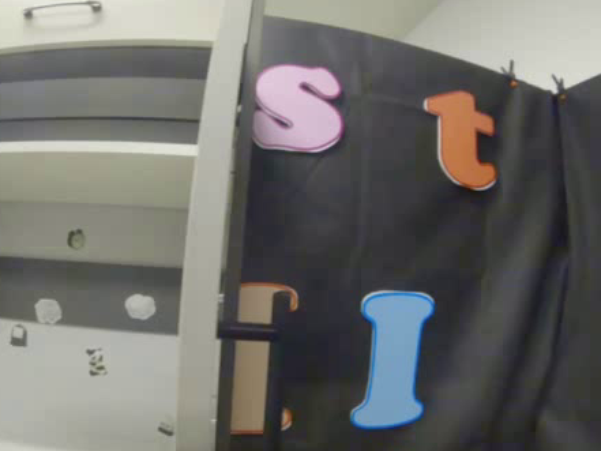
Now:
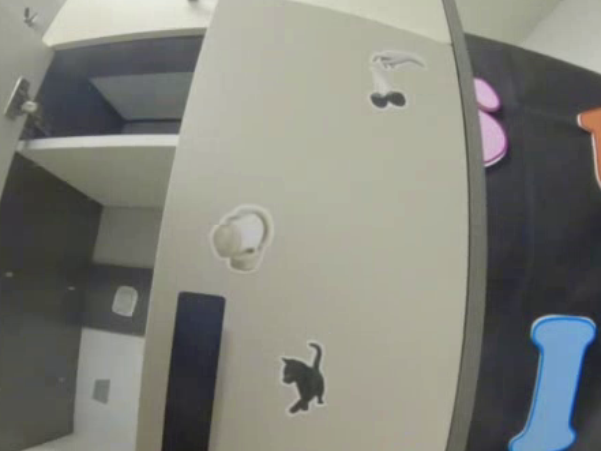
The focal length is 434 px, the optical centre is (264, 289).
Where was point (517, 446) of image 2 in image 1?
[359, 416]
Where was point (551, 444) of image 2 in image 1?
[396, 415]
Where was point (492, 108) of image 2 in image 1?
[331, 95]
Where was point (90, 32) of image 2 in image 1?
out of view
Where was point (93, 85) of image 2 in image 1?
out of view
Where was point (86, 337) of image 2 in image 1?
out of view
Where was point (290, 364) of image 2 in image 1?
moved
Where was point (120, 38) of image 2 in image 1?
out of view
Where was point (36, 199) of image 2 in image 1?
out of view
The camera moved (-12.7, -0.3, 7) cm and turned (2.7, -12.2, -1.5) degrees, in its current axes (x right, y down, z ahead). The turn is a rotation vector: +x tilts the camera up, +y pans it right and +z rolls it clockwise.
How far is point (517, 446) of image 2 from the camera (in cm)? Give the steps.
Match in image 1: (359, 416)
Lens distortion: too large to triangulate
Depth ~ 66.6 cm
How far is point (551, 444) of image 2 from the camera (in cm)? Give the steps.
Match in image 1: (396, 415)
Lens distortion: too large to triangulate
Depth ~ 65.2 cm
